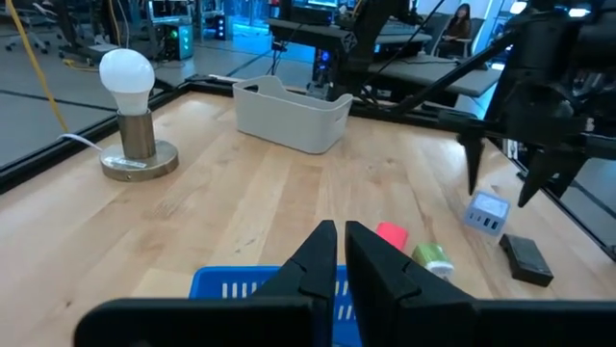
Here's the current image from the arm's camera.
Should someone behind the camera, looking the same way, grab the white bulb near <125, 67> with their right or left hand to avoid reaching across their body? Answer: left
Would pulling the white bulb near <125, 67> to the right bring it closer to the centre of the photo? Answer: yes
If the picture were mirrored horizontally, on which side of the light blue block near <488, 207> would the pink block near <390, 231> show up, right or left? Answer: right
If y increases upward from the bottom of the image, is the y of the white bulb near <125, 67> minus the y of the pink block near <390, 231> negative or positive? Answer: positive
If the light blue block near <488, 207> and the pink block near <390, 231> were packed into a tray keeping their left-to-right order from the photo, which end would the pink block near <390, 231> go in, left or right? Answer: left
